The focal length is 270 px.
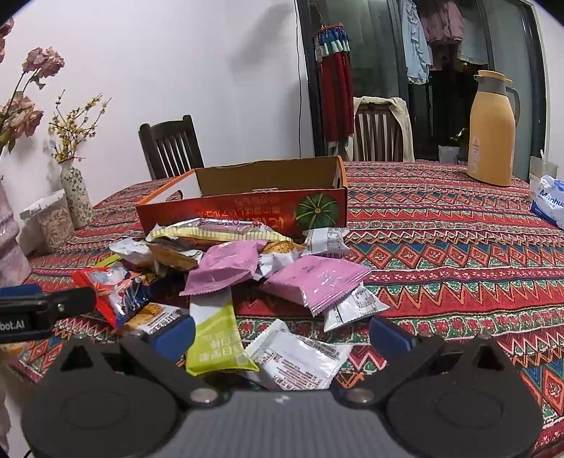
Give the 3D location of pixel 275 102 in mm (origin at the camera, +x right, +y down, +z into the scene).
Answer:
(-47, -985, 1902)

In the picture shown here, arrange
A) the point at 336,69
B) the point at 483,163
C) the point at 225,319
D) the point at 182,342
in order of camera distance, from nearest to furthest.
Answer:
the point at 182,342
the point at 225,319
the point at 483,163
the point at 336,69

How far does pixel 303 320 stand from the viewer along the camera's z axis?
0.756ft

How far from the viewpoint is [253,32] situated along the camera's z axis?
165.5 cm

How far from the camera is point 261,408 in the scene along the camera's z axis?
0.048m

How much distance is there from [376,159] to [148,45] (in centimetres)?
150.6

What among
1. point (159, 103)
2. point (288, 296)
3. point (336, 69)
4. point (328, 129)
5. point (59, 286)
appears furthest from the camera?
point (328, 129)

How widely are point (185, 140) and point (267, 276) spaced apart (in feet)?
4.046

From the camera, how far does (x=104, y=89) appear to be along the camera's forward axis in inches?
28.45

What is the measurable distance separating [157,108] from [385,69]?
171.3 cm

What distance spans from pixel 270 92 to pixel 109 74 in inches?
53.16

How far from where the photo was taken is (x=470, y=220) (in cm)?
36.8

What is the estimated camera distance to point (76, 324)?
0.794 feet

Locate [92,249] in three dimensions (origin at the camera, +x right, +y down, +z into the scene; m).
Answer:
(-0.380, 0.032, 0.435)

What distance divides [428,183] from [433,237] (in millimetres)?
283

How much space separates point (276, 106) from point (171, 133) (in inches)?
40.44

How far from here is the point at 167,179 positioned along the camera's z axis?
88.7cm

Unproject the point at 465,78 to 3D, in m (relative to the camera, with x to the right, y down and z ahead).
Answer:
(2.553, -2.210, 2.646)

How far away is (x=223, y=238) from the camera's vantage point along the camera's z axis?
30.4 centimetres

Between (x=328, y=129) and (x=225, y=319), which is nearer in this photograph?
(x=225, y=319)

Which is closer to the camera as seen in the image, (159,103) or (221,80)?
(159,103)

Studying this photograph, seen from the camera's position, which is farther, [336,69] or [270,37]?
[270,37]

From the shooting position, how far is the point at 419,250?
1.016 feet
